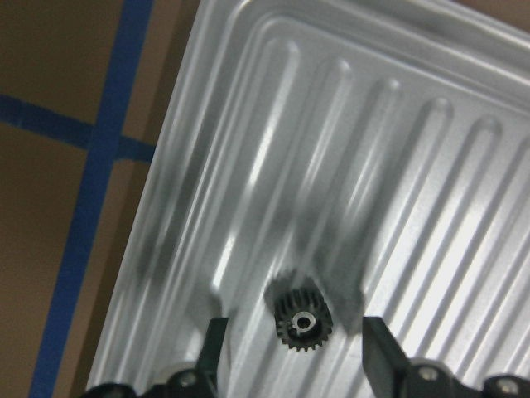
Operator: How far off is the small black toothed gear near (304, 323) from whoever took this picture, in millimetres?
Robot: 150 mm, roughly.
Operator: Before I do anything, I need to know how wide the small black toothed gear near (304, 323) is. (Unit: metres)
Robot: The small black toothed gear near (304, 323): about 0.021 m.
